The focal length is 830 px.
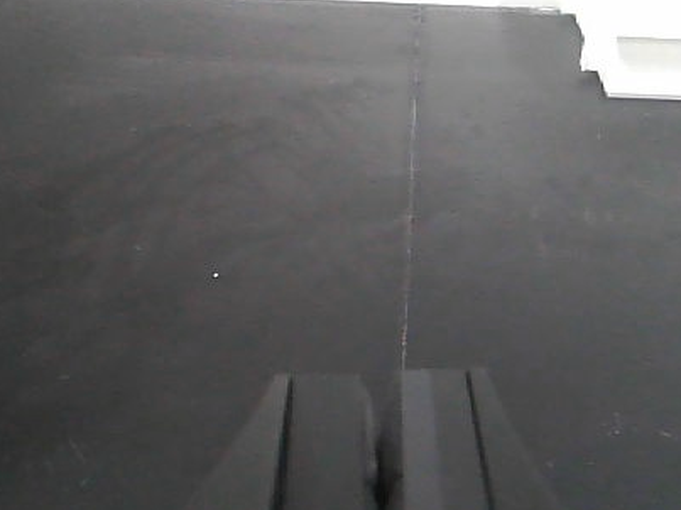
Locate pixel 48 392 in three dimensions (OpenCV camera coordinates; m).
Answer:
(-0.116, 0.055, 0.342)

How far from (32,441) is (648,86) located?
46.1cm

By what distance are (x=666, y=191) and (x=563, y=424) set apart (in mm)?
208

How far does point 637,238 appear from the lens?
433mm

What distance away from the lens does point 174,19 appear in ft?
2.351

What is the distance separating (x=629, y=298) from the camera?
391 mm

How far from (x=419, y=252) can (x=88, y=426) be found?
17.9 centimetres

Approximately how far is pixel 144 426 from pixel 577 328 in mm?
190

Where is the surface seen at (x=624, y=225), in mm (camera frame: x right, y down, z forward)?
(153, -16, 445)

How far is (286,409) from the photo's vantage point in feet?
0.338

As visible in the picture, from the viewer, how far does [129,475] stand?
0.307 metres

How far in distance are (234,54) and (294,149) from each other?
0.170 metres

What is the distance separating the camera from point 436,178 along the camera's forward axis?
48.7cm

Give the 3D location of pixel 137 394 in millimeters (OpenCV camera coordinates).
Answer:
(-81, 56, 341)

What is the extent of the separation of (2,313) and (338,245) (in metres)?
0.159

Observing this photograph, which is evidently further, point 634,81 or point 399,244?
point 634,81

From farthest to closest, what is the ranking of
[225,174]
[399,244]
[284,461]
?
1. [225,174]
2. [399,244]
3. [284,461]

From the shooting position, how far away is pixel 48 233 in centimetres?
43.7

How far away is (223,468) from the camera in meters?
0.094

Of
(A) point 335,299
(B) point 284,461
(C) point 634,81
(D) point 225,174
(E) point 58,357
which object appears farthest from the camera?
(C) point 634,81

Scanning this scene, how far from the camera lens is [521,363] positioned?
35.3 cm

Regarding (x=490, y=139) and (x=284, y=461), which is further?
(x=490, y=139)

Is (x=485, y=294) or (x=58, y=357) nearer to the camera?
(x=58, y=357)
